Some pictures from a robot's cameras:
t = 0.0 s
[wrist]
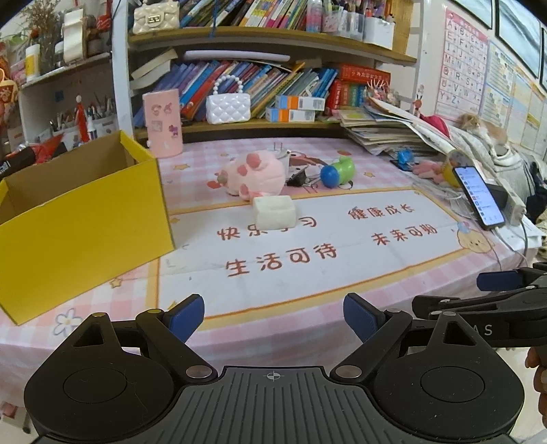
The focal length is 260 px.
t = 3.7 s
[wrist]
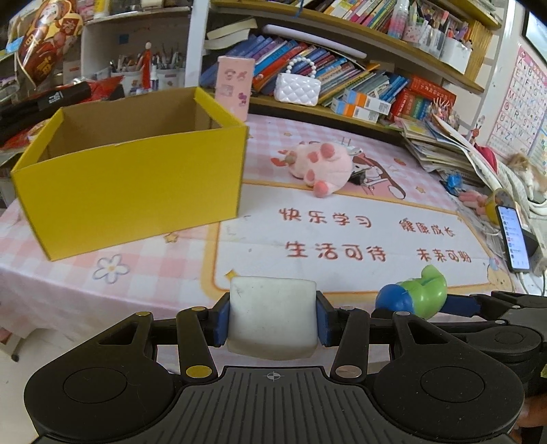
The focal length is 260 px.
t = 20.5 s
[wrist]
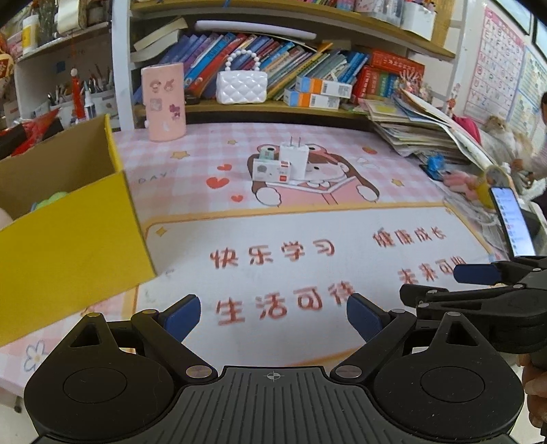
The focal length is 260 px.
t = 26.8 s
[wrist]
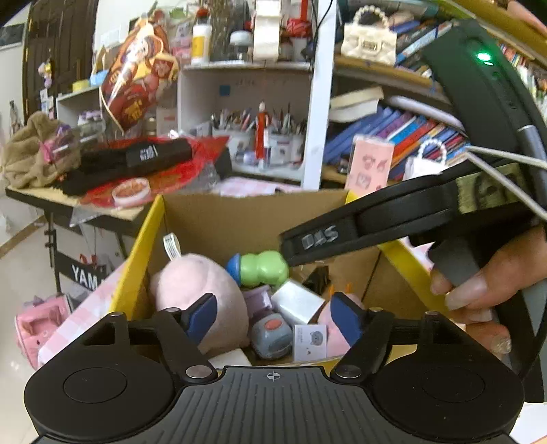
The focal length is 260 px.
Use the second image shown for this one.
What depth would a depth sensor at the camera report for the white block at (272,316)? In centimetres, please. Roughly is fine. 13 centimeters
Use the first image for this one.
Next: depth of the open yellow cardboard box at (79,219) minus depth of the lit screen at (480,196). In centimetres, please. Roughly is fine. -22 centimeters
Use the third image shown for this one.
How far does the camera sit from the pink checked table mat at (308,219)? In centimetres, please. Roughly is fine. 32 centimeters
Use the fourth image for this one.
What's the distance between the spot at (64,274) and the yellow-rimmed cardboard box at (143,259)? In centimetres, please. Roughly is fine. 110 centimeters
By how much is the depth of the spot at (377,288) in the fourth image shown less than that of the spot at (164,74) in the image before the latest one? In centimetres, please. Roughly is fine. 12 centimeters
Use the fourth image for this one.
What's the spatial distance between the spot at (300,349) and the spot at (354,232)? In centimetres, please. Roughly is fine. 16 centimeters
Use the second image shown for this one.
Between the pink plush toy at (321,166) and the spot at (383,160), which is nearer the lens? the pink plush toy at (321,166)
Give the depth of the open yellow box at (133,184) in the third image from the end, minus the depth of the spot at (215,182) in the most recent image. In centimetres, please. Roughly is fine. -31 centimeters
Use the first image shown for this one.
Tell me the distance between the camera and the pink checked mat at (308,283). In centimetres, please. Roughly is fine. 27 centimeters
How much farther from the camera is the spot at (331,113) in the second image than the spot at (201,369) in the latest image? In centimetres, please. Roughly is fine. 61 centimeters
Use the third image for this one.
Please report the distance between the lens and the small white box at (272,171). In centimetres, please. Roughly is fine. 37 centimeters
